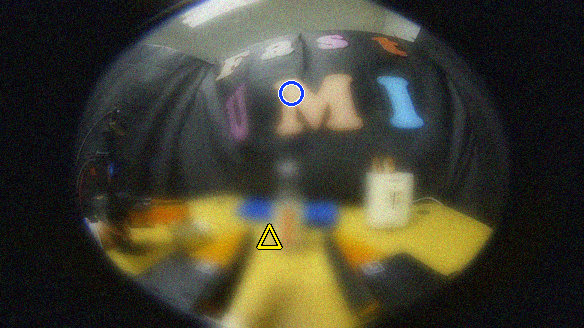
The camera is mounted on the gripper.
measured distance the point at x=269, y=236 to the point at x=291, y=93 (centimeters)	65.7
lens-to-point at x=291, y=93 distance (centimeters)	59.7
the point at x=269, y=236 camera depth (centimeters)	32.5
